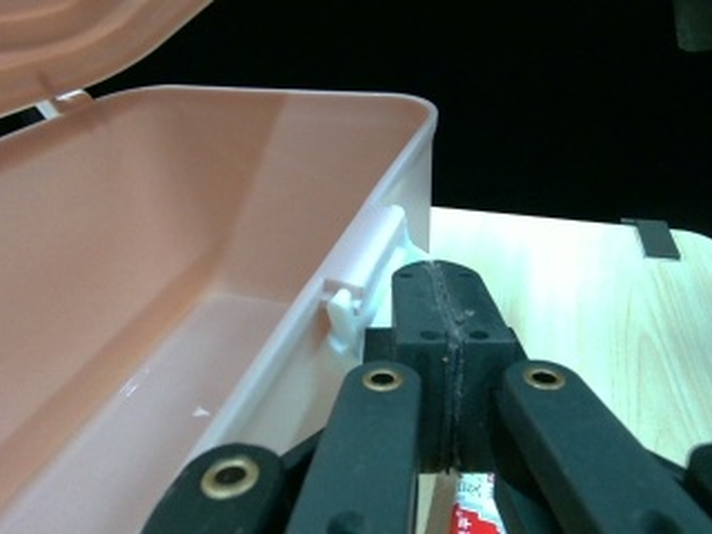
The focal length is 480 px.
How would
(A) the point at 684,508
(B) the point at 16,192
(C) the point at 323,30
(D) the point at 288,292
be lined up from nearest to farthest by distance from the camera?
(A) the point at 684,508, (B) the point at 16,192, (D) the point at 288,292, (C) the point at 323,30

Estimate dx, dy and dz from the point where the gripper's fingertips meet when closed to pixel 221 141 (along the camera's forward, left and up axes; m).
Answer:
(0.133, 0.085, 0.070)

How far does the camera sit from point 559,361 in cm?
24.1

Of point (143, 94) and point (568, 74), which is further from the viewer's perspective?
point (568, 74)

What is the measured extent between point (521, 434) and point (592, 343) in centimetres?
21.6

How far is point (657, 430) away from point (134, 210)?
27.0cm

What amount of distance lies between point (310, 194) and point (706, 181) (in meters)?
0.725

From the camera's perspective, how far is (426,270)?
0.107 m

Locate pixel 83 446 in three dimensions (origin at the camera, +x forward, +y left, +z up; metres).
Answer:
(0.229, 0.124, -0.082)

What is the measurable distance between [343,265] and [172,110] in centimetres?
19.2

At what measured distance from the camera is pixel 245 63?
887mm

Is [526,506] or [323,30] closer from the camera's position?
[526,506]

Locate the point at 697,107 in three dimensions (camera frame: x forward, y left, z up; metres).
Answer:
(0.650, -0.489, 0.228)

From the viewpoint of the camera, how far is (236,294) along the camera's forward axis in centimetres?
30.4

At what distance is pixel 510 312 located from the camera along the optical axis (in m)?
0.274

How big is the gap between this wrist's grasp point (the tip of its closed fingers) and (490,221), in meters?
0.257

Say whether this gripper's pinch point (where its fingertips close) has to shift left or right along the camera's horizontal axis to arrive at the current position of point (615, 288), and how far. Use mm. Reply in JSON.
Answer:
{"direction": "right", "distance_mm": 139}

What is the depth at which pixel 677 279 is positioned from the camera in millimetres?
282

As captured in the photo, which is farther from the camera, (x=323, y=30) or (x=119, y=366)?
(x=323, y=30)

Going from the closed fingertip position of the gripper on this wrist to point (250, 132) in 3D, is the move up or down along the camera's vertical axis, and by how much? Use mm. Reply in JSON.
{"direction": "up", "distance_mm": 72}

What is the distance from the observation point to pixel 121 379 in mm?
258

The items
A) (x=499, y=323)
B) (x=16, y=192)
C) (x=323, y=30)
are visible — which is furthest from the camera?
(x=323, y=30)

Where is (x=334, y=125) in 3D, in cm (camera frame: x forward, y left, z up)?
(21.4, 0.9, 6.2)

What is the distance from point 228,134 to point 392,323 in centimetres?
18.4

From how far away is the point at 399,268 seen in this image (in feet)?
0.353

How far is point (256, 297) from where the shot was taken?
301 millimetres

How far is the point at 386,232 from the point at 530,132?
2.431 ft
